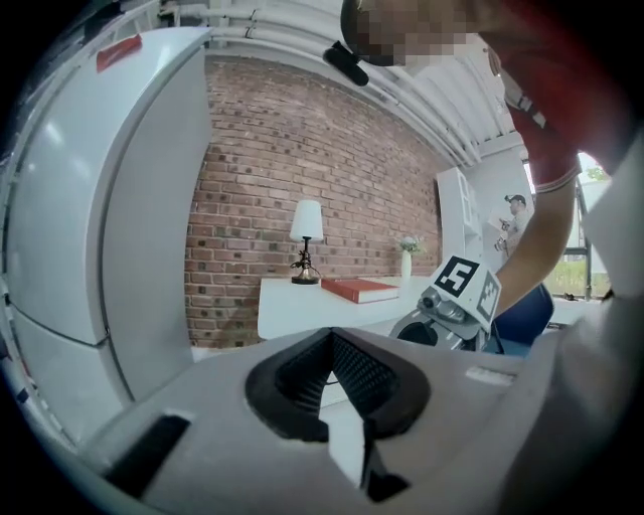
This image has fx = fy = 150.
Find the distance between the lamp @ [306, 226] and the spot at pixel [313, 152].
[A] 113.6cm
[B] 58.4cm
[B] 58.4cm
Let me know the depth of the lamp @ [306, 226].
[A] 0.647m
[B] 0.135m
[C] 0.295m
[A] 0.647m
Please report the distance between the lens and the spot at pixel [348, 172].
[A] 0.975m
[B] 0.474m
[A] 0.975m
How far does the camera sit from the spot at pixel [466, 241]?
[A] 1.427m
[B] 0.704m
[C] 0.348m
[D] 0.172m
[A] 1.427m
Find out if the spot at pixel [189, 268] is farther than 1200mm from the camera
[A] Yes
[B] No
[B] No
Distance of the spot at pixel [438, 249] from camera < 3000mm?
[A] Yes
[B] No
[A] Yes
